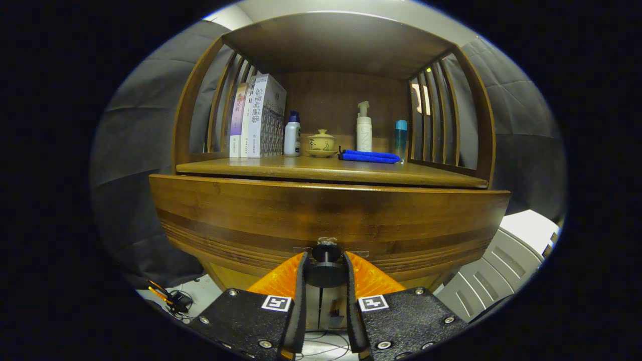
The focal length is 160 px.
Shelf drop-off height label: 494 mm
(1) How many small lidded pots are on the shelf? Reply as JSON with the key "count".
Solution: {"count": 1}
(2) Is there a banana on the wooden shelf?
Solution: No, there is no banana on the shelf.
(3) Report the depth value at the white pump bottle seen at 364,128. Roughly is fine.
Solution: Approx. 42cm.
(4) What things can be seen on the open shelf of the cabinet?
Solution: The shelf holds upright books, a few bottles, a small lidded pot and a flat blue item.
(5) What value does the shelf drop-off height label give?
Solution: The shelf drop-off height label gives 494 mm.
